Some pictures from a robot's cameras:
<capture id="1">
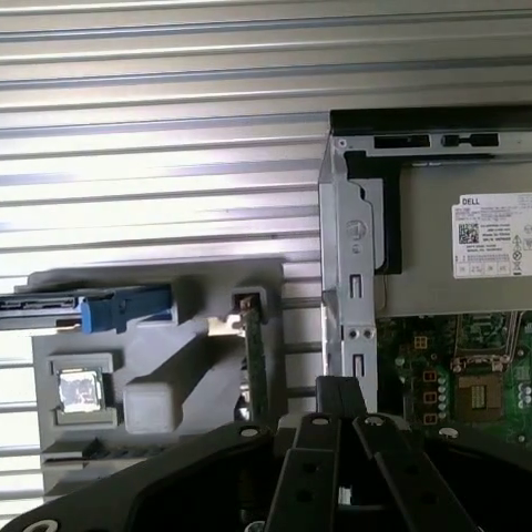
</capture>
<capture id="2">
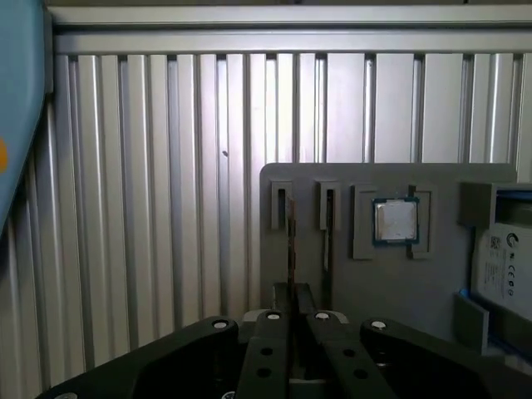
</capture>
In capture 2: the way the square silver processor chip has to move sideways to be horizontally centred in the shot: left.
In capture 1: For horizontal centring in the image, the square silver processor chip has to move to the right.
